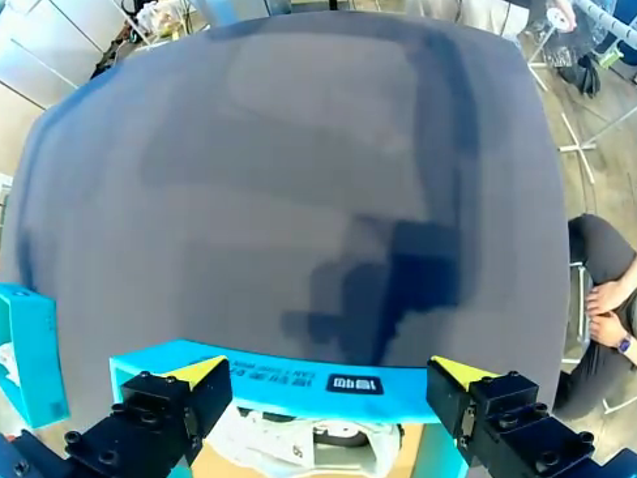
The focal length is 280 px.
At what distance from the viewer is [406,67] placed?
15.17 inches

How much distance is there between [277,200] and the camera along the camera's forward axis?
36.8cm

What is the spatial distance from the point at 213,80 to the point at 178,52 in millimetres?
187

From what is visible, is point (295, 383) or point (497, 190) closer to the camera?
point (295, 383)

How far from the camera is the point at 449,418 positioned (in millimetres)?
79

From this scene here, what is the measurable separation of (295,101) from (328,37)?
17.1cm

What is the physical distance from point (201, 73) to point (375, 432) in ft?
2.053

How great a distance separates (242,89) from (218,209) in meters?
0.218

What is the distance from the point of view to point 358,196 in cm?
35.6

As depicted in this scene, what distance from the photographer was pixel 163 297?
368 mm

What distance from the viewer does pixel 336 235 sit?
0.351 meters

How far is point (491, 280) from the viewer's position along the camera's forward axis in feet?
1.035

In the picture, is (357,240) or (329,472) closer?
(329,472)

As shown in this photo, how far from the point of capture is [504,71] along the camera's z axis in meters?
0.368

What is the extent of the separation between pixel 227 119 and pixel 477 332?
48.8 cm

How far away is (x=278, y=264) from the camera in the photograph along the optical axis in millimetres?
353

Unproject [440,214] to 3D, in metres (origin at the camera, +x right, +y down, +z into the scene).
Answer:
(0.160, -0.034, 0.339)

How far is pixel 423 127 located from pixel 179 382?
0.410 meters

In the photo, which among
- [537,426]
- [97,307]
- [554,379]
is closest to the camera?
[537,426]

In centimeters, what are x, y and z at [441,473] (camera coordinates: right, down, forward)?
(12.8, 24.5, 18.9)

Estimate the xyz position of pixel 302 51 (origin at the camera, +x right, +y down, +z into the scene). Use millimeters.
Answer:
(-33, -339, 415)

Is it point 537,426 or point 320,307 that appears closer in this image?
point 537,426

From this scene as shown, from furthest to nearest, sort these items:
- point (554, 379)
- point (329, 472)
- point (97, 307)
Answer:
point (97, 307) → point (554, 379) → point (329, 472)
